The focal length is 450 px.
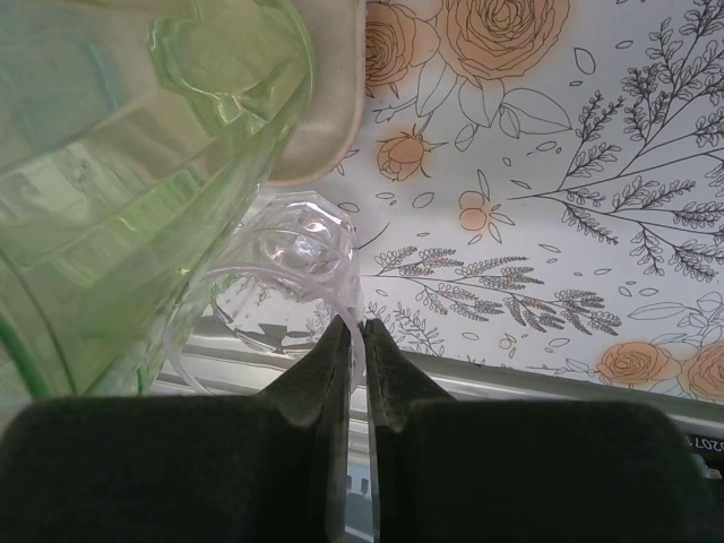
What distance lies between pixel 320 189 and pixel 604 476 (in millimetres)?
164

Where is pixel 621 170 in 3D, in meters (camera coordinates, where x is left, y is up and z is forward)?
(-0.092, 0.035, 0.157)

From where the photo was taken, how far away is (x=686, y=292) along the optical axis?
178 mm

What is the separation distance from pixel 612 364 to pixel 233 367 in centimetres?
19.9

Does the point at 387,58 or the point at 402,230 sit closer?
the point at 387,58

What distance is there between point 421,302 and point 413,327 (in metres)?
0.016

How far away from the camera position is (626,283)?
0.181 m

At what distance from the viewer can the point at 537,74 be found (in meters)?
0.146

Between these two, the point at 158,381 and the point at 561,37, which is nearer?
the point at 561,37

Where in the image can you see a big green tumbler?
(136, 170)

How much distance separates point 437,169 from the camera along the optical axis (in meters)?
0.170

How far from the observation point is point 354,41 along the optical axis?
0.481 feet

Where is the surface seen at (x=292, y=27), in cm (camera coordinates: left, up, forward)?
(2.4, 8.1, 14.8)

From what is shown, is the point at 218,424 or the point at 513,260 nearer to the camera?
the point at 218,424

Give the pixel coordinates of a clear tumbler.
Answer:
(283, 272)

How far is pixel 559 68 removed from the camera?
14.4 centimetres

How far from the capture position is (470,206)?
0.176 meters

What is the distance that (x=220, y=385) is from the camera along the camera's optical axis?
0.888 ft

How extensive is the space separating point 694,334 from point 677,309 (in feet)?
0.053
